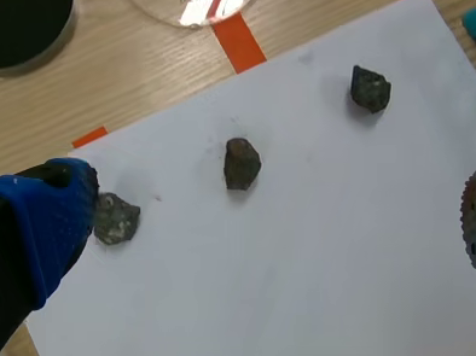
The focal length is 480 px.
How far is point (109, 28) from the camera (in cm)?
27.4
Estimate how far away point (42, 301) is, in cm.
9.8
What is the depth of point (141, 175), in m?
0.258
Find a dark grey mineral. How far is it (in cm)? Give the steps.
Pixel: (371, 89)
Edges: (351, 84), (390, 98)
Span in the image = √((390 − 351)² + (98 − 84)²) = 41 px
Actual span ≈ 2.4 cm
Distance from the camera = focal length × actual span ÷ span in the image = 480 × 2.4 ÷ 41 = 28.1 cm
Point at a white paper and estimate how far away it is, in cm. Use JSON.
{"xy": [285, 319], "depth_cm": 25.0}
